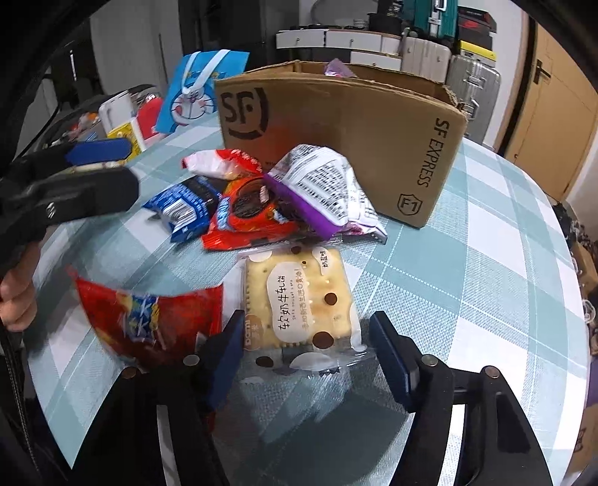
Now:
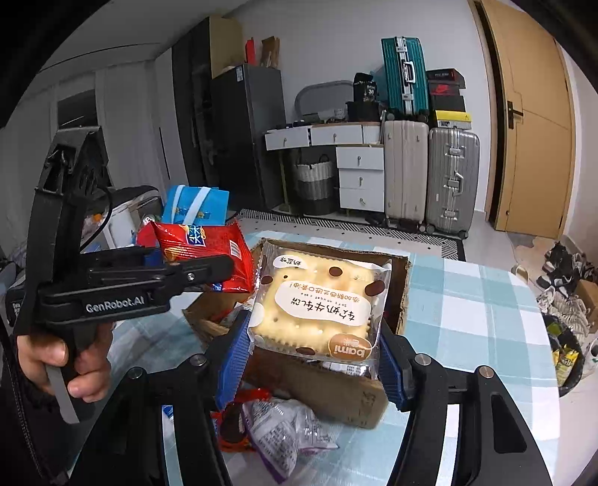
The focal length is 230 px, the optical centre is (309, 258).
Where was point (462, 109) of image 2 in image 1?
[489, 48]
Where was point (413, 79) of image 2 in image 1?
[443, 8]
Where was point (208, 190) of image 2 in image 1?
[226, 52]
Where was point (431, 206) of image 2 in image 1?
hidden
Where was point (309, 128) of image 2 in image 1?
[325, 31]
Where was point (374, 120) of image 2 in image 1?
[395, 34]
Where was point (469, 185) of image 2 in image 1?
[483, 115]
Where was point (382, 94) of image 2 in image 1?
[408, 14]
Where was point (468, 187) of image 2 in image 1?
[481, 117]
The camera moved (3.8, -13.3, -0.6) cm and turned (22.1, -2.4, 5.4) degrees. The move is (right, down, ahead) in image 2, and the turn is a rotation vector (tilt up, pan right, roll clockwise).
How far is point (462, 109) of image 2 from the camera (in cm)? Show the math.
Match in image 1: (489, 48)
Lens distortion: too large to triangulate
Depth by eye: about 106.6 cm
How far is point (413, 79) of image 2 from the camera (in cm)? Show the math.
Match in image 1: (443, 8)
Lens distortion: too large to triangulate
Depth by eye: about 105.9 cm
